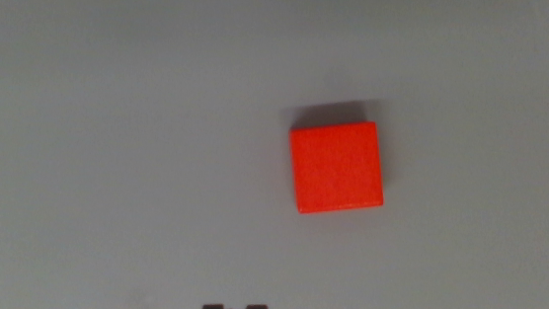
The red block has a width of 46 millimeters.
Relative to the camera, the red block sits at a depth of 318 millimeters.
